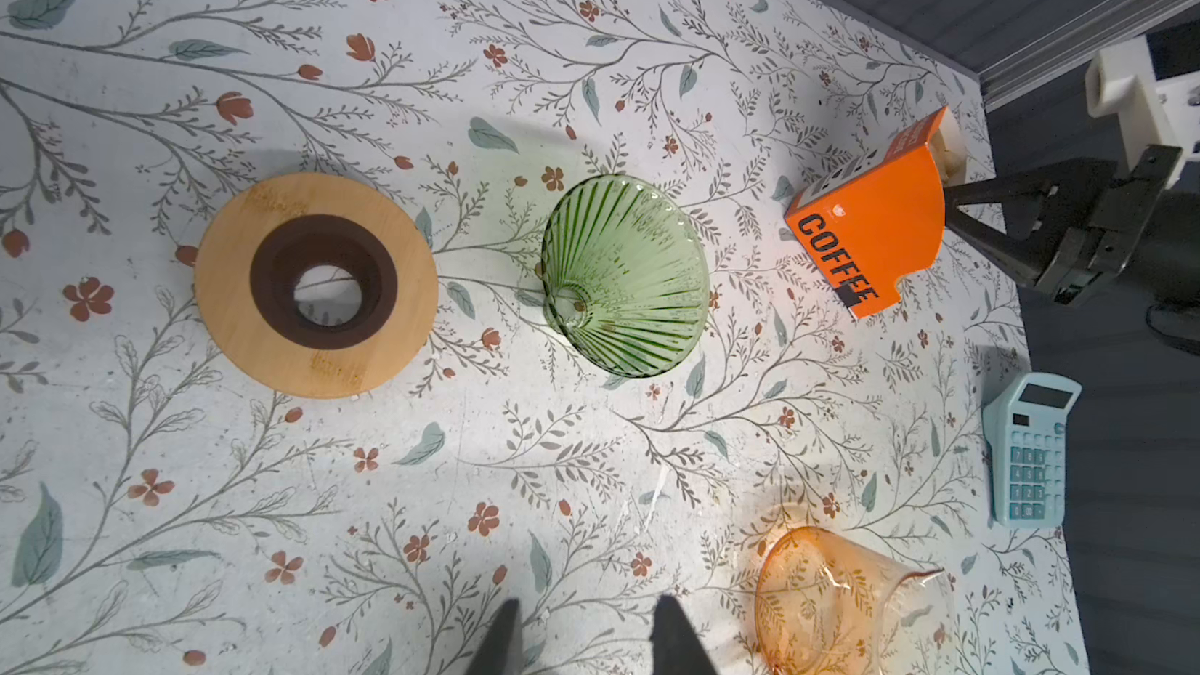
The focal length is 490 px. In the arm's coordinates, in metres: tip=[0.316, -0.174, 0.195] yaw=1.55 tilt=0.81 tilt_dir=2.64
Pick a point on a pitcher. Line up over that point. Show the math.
Pitcher: at (855, 620)
Where the gripper would land: (424, 532)
Offset right in the image ~ 0.255 m
Offset up in the image ~ -0.057 m
Image right, in the arm's axes = (cos(yaw), sin(yaw)) = (cos(1.55), sin(1.55)) = (0.021, 1.000)
Image up, in the arm's axes = (-sin(yaw), cos(yaw)) = (-1.000, 0.021)
Move = offset right * image right + offset up * image up = 0.255 * (0.021, 1.000) + (-0.057) * (-1.000, 0.021) = (0.062, 0.254) m
New position = tip + move = (0.316, -0.174) + (0.062, 0.254) = (0.378, 0.080) m
Distance to move = sqrt(0.062**2 + 0.254**2) = 0.261 m
Lined up before moving (within 0.02 m)? 0.261 >= 0.02, so no
